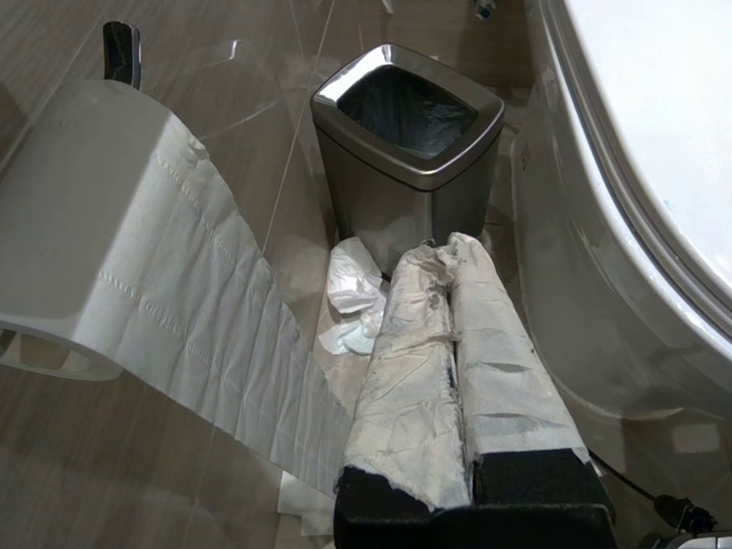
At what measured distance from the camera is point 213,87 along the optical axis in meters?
0.436

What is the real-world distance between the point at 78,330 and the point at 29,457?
0.149 m

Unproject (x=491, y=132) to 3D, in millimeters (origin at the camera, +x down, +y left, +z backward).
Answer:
(-176, -157, -628)

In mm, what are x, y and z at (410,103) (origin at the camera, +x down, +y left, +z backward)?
(-243, -65, -728)

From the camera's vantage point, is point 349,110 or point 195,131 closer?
point 195,131

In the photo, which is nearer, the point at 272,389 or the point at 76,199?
the point at 76,199

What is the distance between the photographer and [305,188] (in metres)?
0.726

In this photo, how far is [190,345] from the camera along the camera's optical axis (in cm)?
22.2

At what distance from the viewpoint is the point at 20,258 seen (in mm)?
164

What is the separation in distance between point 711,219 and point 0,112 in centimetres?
41.8

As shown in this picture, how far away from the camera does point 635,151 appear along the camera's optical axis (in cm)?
37.4

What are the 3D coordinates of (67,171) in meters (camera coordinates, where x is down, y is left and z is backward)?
(-0.036, 0.103, -0.184)

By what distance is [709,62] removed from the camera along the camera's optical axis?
0.416 m

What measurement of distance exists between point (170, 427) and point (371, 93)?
513 millimetres

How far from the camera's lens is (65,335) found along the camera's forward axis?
0.515 ft

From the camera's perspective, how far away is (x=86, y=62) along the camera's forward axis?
29.3cm

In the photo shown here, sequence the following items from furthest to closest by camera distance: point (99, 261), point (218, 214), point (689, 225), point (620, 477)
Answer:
1. point (620, 477)
2. point (689, 225)
3. point (218, 214)
4. point (99, 261)

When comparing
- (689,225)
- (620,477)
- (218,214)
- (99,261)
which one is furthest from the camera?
(620,477)

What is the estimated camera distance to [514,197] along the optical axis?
3.064 ft

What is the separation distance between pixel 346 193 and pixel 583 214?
38.1cm

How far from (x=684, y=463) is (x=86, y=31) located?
806mm

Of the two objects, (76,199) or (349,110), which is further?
(349,110)

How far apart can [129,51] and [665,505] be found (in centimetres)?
63.9
